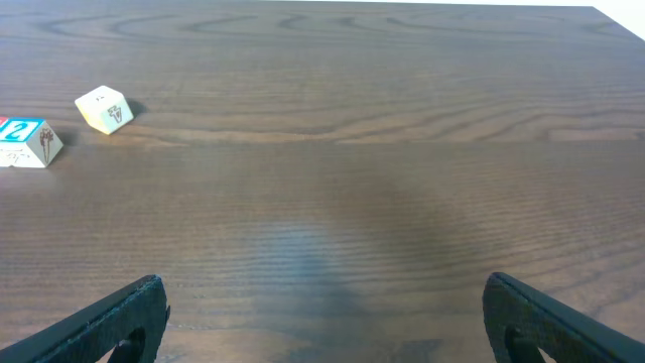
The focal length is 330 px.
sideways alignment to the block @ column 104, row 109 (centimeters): 20 left
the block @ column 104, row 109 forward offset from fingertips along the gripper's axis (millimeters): 223
